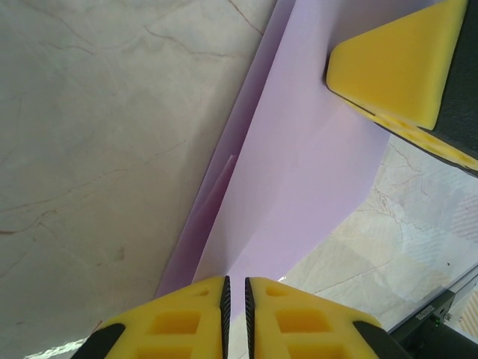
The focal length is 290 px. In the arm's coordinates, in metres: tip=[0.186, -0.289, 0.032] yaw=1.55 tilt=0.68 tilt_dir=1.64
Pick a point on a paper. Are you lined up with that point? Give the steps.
Paper: pixel (299, 188)
Where the gripper would land if lowered vertically: (209, 267)
Gap right in the picture ≈ 0.045 m
Gap up in the picture ≈ 0.018 m
Picture right, in the arm's axes = (cos(yaw), sin(yaw)) = (cos(1.55), sin(1.55)) = (0.021, 1.000)
Picture up, in the arm's axes = (-sin(yaw), cos(yaw)) = (-1.000, 0.021)
Move = gap right · picture right + gap up · picture up = 0.045 · (0.021, 1.000) + 0.018 · (-1.000, 0.021) = (-0.017, 0.045) m
New position = tip + move = (0.186, -0.289) + (-0.017, 0.045) = (0.169, -0.244) m
Length of the move = √((-0.017)² + 0.045²) = 0.048 m
Lined up (within 0.02 m)? 0.048 ≥ 0.02, so no
